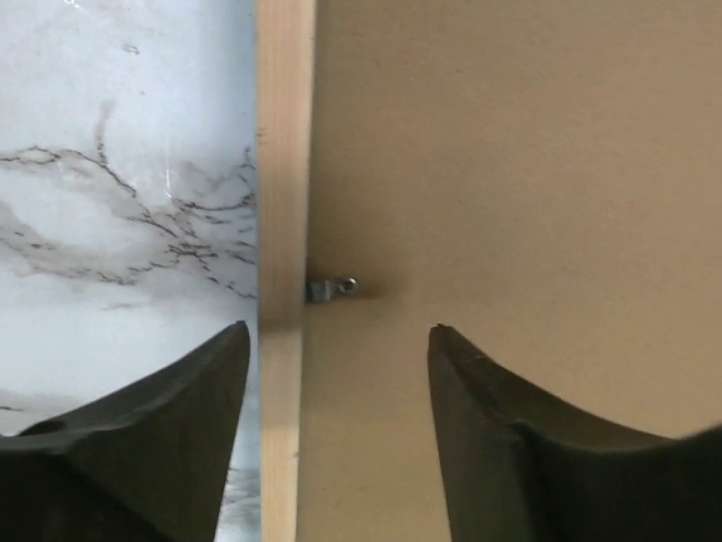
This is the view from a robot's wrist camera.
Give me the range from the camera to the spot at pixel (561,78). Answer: Its depth is about 14.6 centimeters.
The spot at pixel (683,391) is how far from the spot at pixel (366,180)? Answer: roughly 17.9 centimeters
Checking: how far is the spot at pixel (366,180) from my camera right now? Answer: It's about 15.2 centimeters away.
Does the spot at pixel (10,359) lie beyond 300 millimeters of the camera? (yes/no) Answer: No.
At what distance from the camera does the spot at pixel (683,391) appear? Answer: Maybe 21.9 centimeters.
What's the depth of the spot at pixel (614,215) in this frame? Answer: The spot at pixel (614,215) sits about 17.0 centimeters away.
